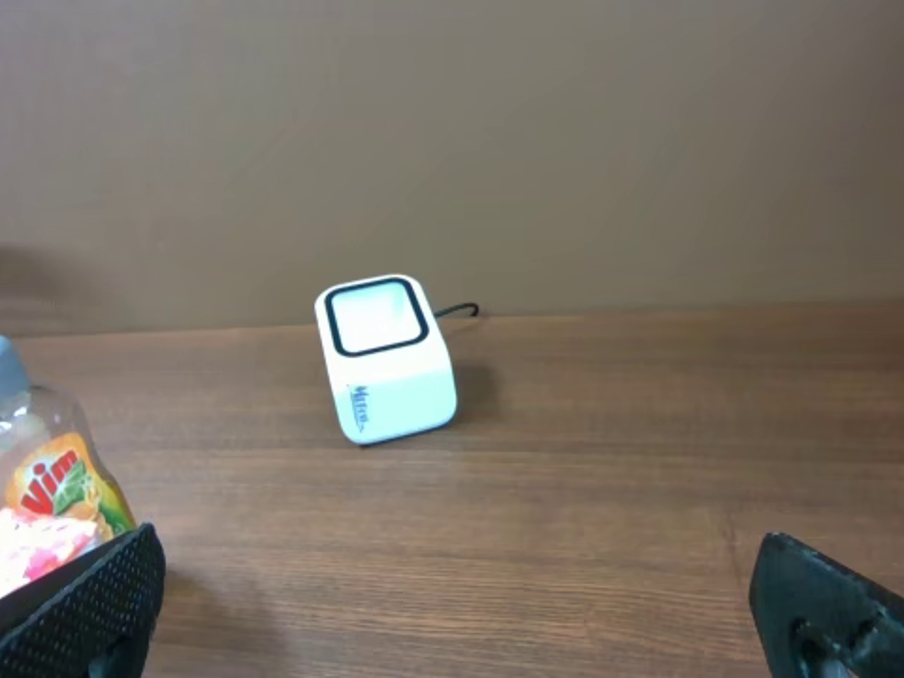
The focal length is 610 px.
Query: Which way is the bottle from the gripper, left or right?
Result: left
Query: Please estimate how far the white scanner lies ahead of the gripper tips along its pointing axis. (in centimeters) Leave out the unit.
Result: 34.9
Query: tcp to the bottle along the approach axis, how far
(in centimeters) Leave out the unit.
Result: 16.1
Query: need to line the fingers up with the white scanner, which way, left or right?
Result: left
